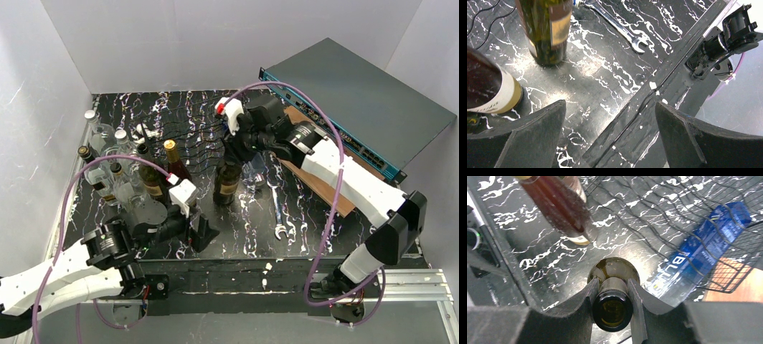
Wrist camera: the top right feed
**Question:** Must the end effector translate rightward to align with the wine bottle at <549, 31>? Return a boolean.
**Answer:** false

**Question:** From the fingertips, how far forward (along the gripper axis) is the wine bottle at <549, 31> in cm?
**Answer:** 11.9 centimeters

